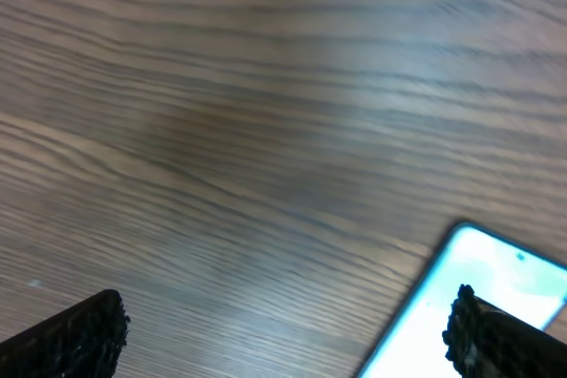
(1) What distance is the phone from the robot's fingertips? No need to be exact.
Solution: 154 mm
